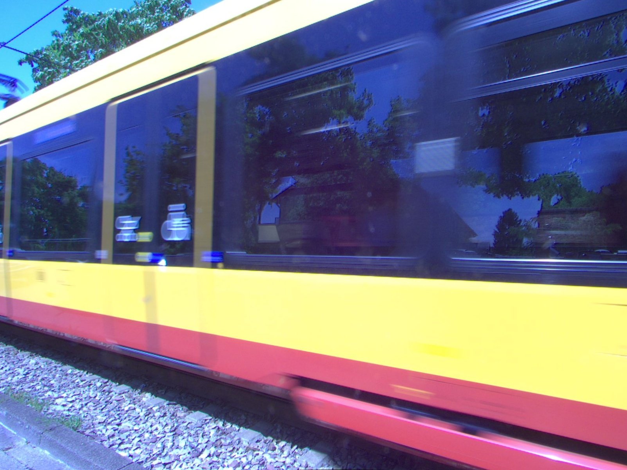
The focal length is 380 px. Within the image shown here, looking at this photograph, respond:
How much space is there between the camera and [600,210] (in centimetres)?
162

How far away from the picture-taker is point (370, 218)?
223 centimetres

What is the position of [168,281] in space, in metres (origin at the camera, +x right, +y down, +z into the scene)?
(-1.23, 0.38, 3.36)

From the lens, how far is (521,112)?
185 cm

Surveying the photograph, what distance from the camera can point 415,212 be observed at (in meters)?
2.15

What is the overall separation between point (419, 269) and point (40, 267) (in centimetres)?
488

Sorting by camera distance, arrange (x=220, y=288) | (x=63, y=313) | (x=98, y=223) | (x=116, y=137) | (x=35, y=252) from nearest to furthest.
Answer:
(x=220, y=288), (x=116, y=137), (x=98, y=223), (x=63, y=313), (x=35, y=252)

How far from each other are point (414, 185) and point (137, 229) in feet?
8.95

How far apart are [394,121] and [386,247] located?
0.71 m

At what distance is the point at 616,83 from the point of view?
1.61m

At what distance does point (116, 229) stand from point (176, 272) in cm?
105

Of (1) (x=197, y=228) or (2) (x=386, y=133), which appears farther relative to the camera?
(1) (x=197, y=228)

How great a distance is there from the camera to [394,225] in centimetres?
219

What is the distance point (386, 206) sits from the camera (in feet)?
7.46

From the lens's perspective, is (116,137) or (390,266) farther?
(116,137)

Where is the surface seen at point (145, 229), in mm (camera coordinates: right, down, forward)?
(-1559, -50, 3713)

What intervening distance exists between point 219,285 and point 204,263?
24 cm

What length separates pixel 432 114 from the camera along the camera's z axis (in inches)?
79.0

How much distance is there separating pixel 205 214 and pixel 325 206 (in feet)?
7.39

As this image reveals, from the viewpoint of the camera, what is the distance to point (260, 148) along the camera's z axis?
553 cm

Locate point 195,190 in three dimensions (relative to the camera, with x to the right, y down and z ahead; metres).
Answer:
(-0.96, -0.35, 3.23)

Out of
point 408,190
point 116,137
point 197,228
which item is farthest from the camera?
point 116,137

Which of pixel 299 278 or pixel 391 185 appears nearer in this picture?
pixel 391 185
